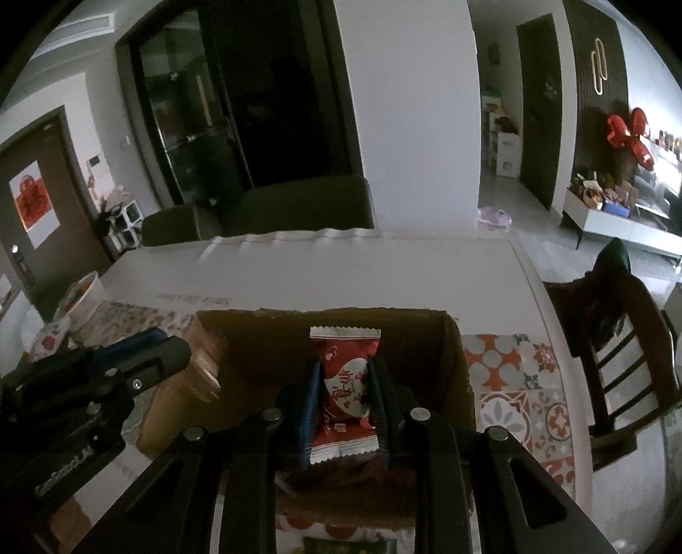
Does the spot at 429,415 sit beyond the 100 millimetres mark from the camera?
No
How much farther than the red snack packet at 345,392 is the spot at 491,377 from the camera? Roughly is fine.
174 millimetres
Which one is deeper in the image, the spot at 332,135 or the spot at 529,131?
The spot at 529,131
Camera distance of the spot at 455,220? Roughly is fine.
1286 millimetres
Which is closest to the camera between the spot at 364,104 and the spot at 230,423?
The spot at 230,423
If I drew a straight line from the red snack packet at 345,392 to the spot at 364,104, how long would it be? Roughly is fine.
1237 millimetres
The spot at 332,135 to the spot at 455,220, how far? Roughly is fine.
814 millimetres
